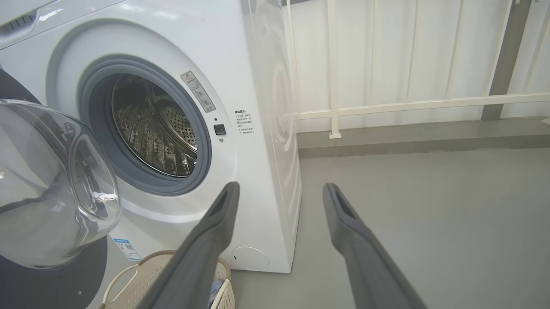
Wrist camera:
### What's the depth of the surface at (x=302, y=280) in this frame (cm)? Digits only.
61

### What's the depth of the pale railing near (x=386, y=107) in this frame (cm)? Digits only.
115

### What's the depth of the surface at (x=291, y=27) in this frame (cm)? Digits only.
102

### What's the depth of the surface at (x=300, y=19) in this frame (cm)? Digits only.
104

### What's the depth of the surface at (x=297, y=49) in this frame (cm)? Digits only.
111

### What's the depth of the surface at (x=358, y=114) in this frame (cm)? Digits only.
120

